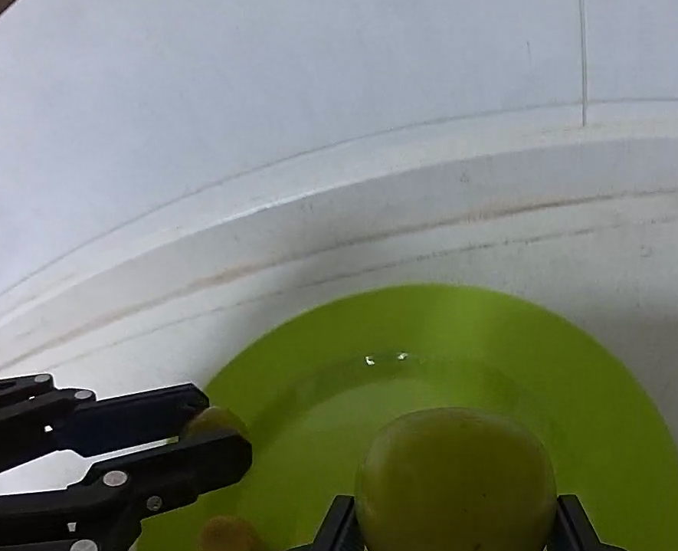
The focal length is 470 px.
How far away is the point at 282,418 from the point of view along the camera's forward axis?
20.7 centimetres

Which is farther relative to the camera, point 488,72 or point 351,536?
point 488,72

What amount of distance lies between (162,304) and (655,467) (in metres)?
0.319

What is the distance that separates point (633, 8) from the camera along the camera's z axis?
0.643 feet

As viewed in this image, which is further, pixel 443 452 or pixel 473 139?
pixel 473 139

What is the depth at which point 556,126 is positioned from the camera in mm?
249

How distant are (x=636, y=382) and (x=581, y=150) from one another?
15.5 cm

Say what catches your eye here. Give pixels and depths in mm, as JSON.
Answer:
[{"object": "big green apple", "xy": [456, 503], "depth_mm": 83}]

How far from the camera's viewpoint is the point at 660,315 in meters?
0.186

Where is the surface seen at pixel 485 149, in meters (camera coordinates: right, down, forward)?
(0.079, -0.075, 0.256)

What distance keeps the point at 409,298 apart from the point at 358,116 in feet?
0.375

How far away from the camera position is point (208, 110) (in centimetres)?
25.9

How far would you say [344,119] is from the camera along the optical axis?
0.263 m

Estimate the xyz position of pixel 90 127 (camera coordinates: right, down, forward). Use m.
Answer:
(-0.161, -0.100, 0.261)

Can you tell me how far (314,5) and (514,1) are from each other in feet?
0.333

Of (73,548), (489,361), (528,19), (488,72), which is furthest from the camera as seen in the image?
(488,72)

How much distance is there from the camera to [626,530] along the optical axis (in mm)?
113

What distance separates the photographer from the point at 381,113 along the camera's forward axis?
26.0 cm
